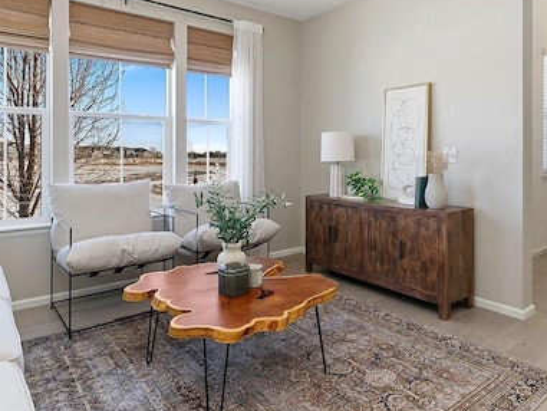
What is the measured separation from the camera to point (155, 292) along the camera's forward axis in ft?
7.46

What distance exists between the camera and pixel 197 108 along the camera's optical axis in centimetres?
420

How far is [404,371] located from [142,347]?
5.22 ft

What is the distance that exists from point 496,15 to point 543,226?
2.93 meters

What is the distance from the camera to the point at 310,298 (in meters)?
2.13

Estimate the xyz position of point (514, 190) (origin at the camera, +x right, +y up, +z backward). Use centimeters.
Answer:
(180, 12, -290)

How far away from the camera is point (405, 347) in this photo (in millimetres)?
2595

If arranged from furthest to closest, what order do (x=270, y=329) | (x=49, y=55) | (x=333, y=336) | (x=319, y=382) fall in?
(x=49, y=55), (x=333, y=336), (x=319, y=382), (x=270, y=329)

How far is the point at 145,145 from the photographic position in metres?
3.92

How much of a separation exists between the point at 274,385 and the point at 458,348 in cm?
119

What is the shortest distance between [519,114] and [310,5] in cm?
252

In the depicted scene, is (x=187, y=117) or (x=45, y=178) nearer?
(x=45, y=178)

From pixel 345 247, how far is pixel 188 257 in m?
1.52

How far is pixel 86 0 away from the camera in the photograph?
3384 millimetres

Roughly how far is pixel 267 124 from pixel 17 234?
2589mm

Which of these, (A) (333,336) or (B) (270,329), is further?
(A) (333,336)

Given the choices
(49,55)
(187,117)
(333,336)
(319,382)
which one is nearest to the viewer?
(319,382)

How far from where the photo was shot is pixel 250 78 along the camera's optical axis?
169 inches

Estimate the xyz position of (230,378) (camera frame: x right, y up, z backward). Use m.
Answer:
(-0.22, -0.91, -2.28)

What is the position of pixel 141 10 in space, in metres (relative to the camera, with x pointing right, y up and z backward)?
(-1.21, 1.80, -3.64)

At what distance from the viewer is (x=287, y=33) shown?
4689mm

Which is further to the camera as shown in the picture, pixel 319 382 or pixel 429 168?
pixel 429 168

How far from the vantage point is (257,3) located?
424 cm
